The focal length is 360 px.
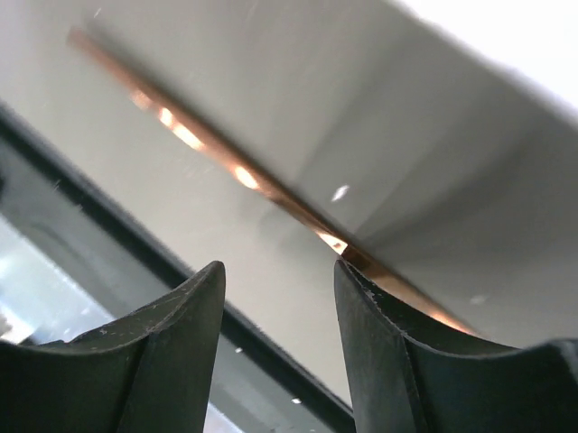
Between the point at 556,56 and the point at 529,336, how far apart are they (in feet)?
0.306

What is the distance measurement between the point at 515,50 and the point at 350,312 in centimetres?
8.4

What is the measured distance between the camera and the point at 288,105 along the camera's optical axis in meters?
0.119

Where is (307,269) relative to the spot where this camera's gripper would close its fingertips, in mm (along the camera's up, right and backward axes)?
(-3, 12, -12)

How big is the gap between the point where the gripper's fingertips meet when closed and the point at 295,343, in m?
0.074

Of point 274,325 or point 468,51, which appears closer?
point 468,51

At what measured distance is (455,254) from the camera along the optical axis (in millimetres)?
119

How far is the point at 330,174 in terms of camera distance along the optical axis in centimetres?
12.6

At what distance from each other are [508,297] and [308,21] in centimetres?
10.9

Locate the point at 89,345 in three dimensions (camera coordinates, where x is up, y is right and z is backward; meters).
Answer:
(-0.023, -0.037, -0.064)

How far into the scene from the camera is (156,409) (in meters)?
0.070

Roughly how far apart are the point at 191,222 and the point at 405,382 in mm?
146

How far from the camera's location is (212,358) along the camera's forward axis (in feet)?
0.402

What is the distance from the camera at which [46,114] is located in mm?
200

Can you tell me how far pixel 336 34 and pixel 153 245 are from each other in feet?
0.611

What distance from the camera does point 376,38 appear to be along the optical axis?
9.4 centimetres

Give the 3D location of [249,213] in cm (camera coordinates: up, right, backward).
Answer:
(0.3, -1.8, -16.0)

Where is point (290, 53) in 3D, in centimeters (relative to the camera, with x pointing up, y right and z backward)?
(5.1, 0.0, -10.9)

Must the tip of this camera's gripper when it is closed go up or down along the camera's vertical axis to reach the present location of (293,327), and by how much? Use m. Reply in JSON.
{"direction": "down", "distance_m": 0.039}

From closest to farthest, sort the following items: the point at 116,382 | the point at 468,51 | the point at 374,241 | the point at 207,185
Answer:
the point at 116,382, the point at 468,51, the point at 374,241, the point at 207,185

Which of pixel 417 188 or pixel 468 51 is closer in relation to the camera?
pixel 468 51

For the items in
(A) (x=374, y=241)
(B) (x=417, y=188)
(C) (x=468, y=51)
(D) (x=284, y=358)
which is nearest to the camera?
(C) (x=468, y=51)

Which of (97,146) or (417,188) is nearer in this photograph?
(417,188)

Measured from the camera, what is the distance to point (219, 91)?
130mm

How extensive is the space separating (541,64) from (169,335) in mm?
102

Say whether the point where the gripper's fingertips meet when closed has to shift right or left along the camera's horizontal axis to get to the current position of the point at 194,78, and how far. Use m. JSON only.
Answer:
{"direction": "left", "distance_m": 0.032}

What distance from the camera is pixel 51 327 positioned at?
49.0 cm
